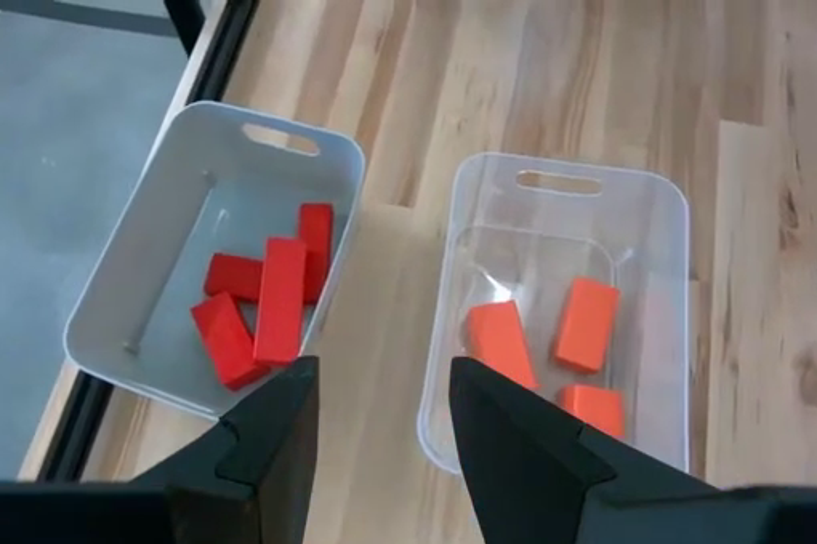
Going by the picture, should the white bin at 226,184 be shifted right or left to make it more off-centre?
Left.
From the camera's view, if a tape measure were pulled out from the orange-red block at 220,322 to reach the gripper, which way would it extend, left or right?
Right.
